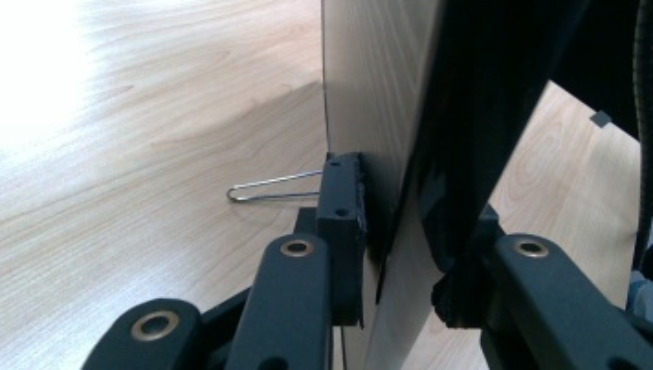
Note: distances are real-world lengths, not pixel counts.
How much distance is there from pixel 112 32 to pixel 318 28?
0.21m

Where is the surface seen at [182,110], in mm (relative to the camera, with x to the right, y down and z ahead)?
(-110, -57, 311)

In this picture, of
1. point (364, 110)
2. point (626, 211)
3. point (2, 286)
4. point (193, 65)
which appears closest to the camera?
point (364, 110)

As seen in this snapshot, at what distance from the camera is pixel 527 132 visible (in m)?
0.45

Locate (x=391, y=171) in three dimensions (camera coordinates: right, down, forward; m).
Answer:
(0.012, -0.003, 0.073)

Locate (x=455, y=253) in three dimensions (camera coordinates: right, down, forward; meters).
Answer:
(0.023, 0.012, 0.071)

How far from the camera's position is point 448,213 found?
0.214ft

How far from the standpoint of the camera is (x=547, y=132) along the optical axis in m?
0.47

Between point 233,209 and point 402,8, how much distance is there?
0.23m

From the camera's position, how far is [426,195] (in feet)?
0.21

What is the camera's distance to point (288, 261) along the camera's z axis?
0.07 meters

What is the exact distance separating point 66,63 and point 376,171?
31.2 cm

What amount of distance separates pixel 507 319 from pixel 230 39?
377 millimetres

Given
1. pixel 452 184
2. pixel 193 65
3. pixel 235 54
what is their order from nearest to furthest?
1. pixel 452 184
2. pixel 193 65
3. pixel 235 54

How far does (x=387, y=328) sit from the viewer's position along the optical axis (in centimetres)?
9.2

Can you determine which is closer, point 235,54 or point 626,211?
point 235,54

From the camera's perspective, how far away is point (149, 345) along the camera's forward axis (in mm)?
58

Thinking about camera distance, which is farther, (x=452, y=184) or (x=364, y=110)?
(x=364, y=110)

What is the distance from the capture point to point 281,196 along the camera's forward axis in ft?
0.95

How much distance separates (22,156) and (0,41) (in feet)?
0.37

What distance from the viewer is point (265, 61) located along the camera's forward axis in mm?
383

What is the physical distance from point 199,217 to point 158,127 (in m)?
0.08

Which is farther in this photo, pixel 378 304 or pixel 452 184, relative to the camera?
pixel 378 304
